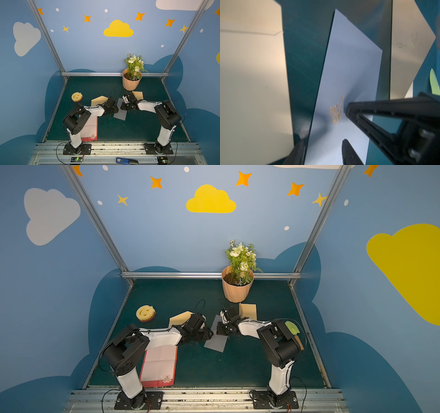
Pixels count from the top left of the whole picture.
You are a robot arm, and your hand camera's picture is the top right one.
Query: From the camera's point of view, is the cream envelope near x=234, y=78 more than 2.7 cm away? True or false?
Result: True.
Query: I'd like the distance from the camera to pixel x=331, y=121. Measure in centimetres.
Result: 11.1 cm.
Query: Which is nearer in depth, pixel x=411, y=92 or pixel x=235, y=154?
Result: Pixel x=235, y=154.
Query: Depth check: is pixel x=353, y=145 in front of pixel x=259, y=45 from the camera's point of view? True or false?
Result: False.
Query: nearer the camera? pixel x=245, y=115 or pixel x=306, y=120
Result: Pixel x=245, y=115.
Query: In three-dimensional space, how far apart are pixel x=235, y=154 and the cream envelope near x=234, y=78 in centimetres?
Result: 5.4 cm.
